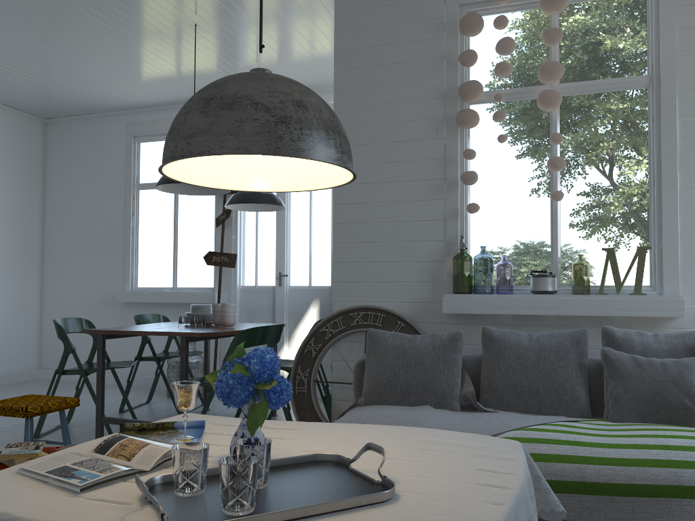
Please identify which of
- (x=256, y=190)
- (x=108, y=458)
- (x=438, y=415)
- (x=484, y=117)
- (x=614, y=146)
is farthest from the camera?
(x=484, y=117)

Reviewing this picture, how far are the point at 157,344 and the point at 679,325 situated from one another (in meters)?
6.12

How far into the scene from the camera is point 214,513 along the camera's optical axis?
139 cm

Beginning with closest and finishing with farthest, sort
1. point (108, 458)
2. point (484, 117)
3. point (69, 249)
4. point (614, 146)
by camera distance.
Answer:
point (108, 458) < point (614, 146) < point (484, 117) < point (69, 249)

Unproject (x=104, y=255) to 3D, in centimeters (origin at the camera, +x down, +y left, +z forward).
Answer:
(-22, 329, 815)

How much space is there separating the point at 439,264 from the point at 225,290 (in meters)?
3.88

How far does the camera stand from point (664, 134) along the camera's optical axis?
12.7 feet

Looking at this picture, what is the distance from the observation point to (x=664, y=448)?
2730 millimetres

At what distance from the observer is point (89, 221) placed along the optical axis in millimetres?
8250

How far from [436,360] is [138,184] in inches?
228

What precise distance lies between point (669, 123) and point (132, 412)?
497 centimetres

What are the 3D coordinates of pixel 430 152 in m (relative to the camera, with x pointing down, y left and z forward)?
(-0.86, -0.60, 4.36)

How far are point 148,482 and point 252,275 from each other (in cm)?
599

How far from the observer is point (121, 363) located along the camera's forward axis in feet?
17.7

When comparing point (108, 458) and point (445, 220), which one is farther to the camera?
point (445, 220)

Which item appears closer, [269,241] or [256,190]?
[256,190]

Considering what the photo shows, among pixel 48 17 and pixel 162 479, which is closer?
pixel 162 479

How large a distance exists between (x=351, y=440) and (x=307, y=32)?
15.0ft

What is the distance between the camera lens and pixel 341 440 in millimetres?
2100

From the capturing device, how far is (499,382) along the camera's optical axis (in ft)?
11.7

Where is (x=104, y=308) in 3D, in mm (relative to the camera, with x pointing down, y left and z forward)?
(498, 3283, 8120)

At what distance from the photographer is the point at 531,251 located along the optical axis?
4.18 meters

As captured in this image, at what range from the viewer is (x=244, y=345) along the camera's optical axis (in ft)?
13.7
